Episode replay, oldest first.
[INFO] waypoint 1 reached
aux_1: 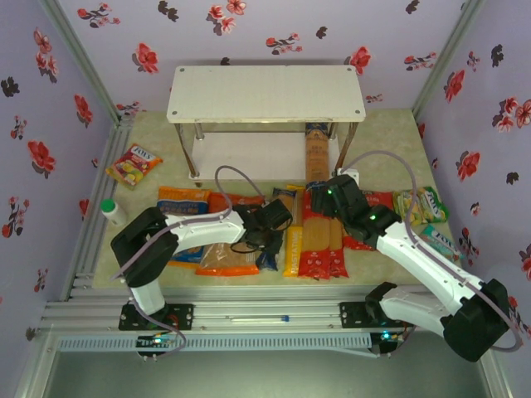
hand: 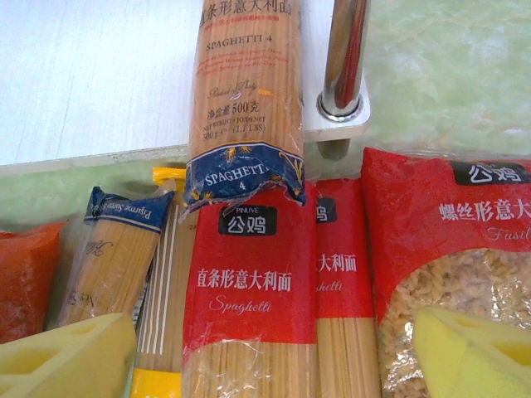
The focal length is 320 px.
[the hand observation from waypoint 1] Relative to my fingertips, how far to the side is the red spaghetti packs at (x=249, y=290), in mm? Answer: Left: 13 mm
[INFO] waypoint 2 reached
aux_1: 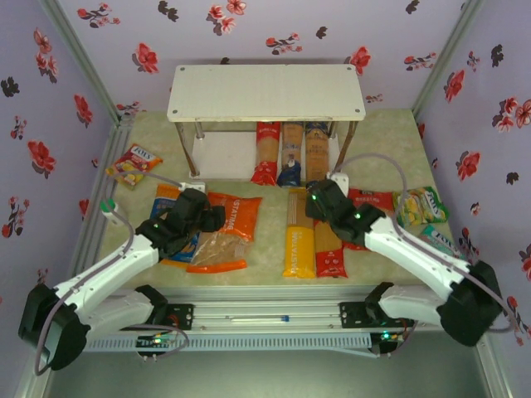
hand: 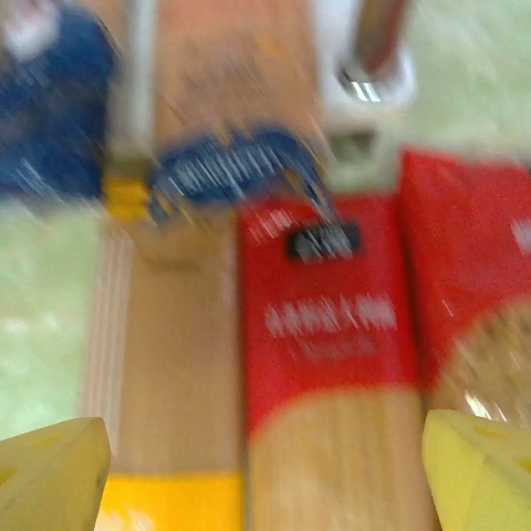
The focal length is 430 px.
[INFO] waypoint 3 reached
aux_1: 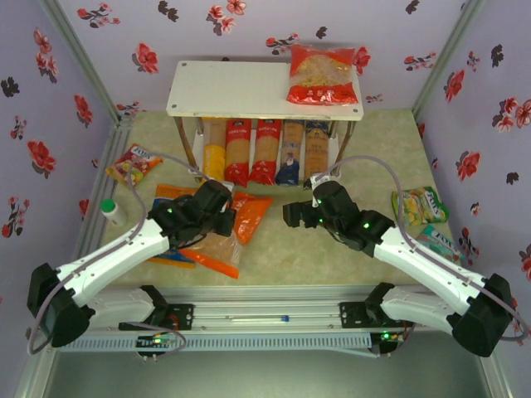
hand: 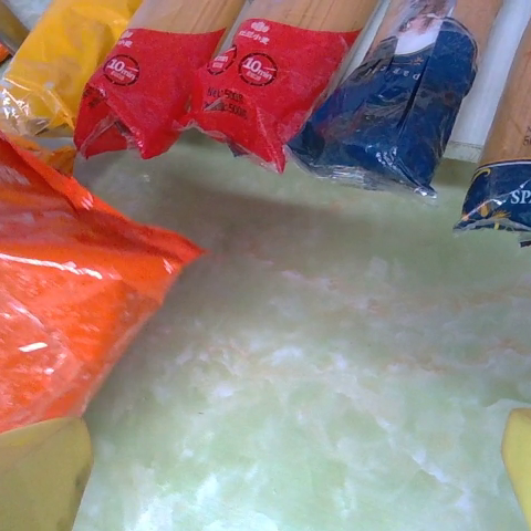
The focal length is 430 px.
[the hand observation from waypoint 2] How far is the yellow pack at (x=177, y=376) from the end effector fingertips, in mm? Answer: Around 121 mm
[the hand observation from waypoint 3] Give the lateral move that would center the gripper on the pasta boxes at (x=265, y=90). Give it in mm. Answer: Left: 15 mm
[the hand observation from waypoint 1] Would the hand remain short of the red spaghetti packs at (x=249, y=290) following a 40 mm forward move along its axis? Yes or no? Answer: Yes
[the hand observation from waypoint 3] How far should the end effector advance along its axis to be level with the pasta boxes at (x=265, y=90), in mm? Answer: Around 180 mm
